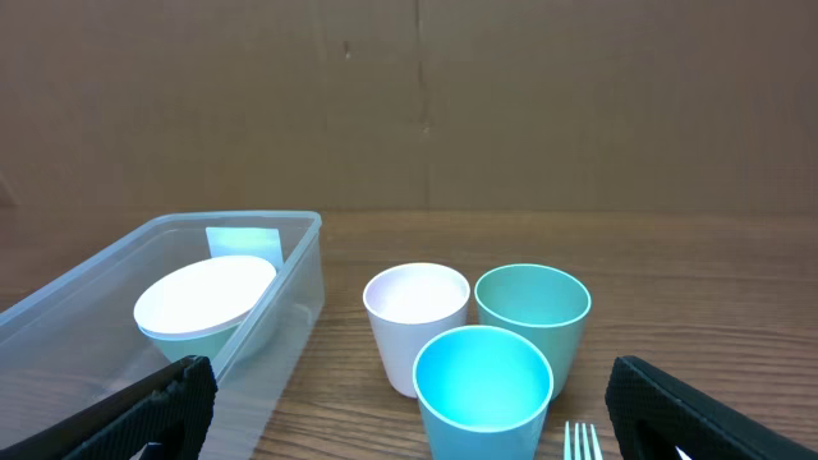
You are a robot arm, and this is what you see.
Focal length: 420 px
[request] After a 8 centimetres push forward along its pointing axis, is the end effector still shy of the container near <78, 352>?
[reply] Yes.
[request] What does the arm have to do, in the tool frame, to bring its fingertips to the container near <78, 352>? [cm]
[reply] 26.3 centimetres left, 15.6 centimetres down and 18.4 centimetres forward.
